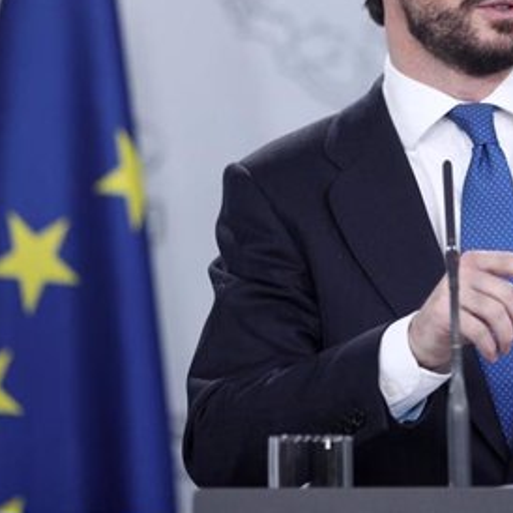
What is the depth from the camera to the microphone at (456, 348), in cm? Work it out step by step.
Edge pixels: (448, 160), (460, 488)
Physical size across the view ≈ 22.1 cm
Apparent size = sqrt((460 - 448)^2 + (488 - 160)^2) = 328 px
Focal length ≈ 8870 px
Depth = focal length * physical size / apparent size = 8870 * 22.1 / 328 = 597.6 cm
